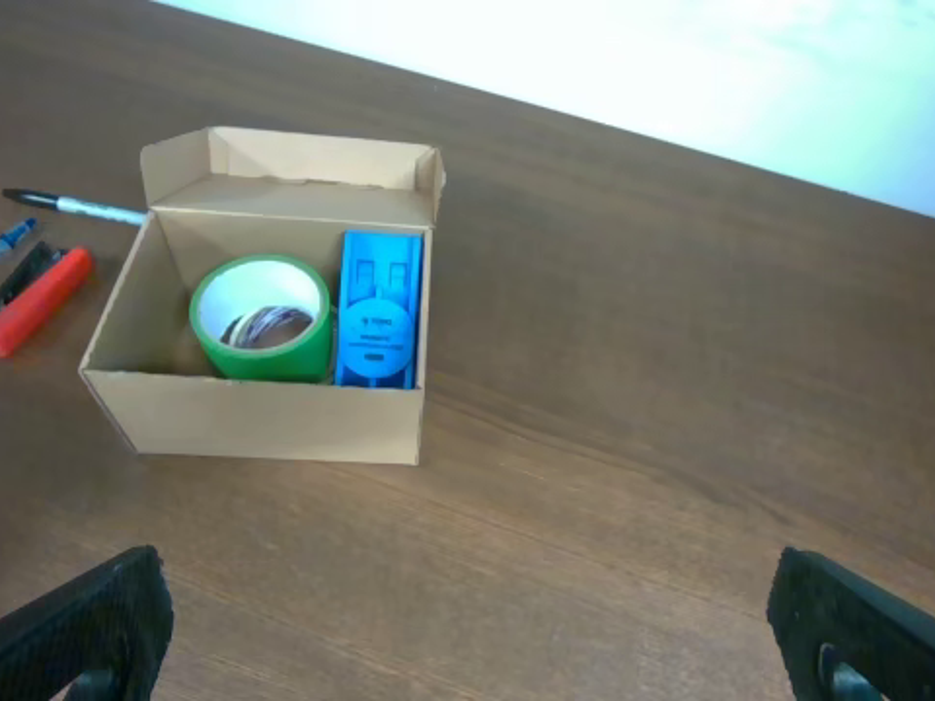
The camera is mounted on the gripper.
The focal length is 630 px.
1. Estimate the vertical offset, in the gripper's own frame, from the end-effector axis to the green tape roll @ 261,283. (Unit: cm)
In the end effector's frame, the vertical correction needed to align with the green tape roll @ 261,283 is 7.1 centimetres down.
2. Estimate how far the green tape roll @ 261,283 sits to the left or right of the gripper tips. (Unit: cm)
15.2 centimetres left to line up with the green tape roll @ 261,283.
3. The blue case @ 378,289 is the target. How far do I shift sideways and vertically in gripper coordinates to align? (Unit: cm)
To center the blue case @ 378,289 on the tool axis, the gripper moves 6.9 centimetres left and 7.2 centimetres down.
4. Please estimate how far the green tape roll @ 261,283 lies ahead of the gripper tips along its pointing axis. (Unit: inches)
Around 13.7 inches forward.
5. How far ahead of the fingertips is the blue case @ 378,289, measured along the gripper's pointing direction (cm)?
33.9 centimetres from the fingertips.
